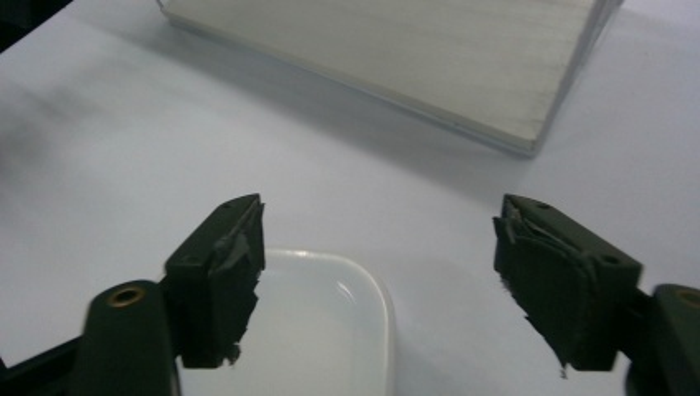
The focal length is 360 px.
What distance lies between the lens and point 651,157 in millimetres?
215

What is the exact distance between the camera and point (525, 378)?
0.177m

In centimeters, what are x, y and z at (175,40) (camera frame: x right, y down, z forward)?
(-18.0, -16.3, 37.0)

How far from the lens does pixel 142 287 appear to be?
68 mm

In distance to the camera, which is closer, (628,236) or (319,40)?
(628,236)

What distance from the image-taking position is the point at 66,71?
15.05 inches

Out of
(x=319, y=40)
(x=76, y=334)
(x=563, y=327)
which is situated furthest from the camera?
(x=319, y=40)

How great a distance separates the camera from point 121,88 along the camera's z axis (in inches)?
13.76

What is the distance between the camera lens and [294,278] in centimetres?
22.5

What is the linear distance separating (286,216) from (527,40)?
0.213 metres

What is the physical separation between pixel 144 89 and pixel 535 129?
1.115ft

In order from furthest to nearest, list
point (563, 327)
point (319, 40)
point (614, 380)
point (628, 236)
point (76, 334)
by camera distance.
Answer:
point (319, 40), point (76, 334), point (628, 236), point (614, 380), point (563, 327)

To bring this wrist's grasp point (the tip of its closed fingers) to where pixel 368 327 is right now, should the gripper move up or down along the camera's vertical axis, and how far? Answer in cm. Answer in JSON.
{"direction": "down", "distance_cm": 6.7}

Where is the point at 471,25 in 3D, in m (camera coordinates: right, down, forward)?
(0.094, -0.132, 0.274)

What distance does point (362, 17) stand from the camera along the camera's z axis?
0.304m

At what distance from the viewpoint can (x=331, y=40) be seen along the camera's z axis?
297 mm

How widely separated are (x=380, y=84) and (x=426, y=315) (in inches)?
6.41

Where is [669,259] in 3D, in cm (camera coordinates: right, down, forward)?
(16.9, 3.3, 18.9)

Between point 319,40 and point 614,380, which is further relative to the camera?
point 319,40

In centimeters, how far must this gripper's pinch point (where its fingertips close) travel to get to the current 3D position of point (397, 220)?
11.9

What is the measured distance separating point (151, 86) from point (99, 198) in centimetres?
12.1

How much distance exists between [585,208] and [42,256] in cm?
37.9

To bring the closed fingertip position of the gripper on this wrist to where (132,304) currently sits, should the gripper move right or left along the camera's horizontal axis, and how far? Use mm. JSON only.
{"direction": "left", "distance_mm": 48}

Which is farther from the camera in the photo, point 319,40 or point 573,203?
point 319,40

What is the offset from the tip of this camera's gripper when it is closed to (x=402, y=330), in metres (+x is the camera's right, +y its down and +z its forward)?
(0.020, 0.067, 0.086)

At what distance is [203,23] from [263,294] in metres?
0.274

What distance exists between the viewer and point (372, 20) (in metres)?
0.299
